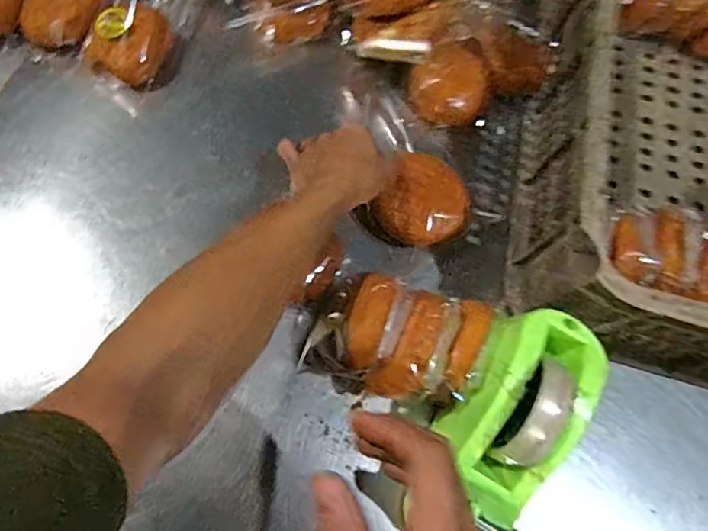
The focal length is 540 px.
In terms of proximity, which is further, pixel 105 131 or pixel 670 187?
pixel 670 187

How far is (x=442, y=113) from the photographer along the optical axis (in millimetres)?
622

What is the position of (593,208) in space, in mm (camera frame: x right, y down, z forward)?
(178, -45, 458)

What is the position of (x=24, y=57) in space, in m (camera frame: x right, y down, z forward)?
(-0.383, -0.243, 0.560)

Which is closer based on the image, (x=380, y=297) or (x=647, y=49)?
(x=380, y=297)

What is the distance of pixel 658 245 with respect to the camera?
1.678 feet

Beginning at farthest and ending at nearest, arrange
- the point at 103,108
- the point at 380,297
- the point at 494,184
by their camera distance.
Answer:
the point at 494,184
the point at 103,108
the point at 380,297

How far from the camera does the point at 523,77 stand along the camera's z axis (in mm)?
632

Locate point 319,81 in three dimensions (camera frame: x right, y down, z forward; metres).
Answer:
(-0.046, -0.225, 0.652)

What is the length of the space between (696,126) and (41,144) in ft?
2.416

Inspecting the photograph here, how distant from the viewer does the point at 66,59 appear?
560 millimetres

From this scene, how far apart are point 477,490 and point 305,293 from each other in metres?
0.209

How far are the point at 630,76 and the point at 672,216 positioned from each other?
244mm

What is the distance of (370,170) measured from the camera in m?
0.461

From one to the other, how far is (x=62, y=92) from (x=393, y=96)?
37.3 cm

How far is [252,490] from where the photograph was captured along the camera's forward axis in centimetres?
47.5

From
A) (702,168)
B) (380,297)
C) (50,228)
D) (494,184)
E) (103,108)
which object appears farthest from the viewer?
(702,168)

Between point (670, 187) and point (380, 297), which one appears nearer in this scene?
point (380, 297)

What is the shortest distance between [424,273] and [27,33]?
1.695ft

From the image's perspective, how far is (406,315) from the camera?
0.456 meters

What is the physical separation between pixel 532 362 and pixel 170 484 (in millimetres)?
313

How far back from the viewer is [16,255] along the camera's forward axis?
48.3cm

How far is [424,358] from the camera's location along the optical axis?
43.7cm
